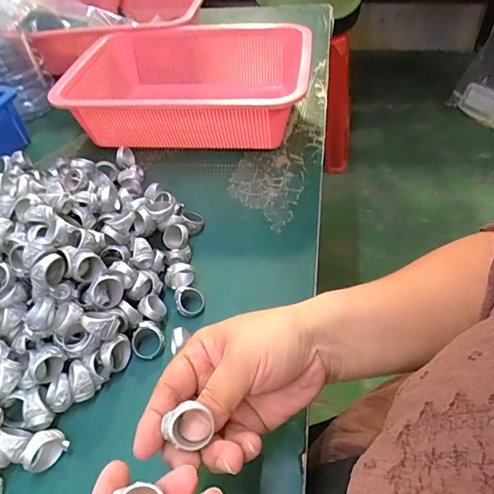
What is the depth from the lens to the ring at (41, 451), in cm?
28.7
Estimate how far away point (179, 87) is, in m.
0.509
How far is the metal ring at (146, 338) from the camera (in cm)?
34.4
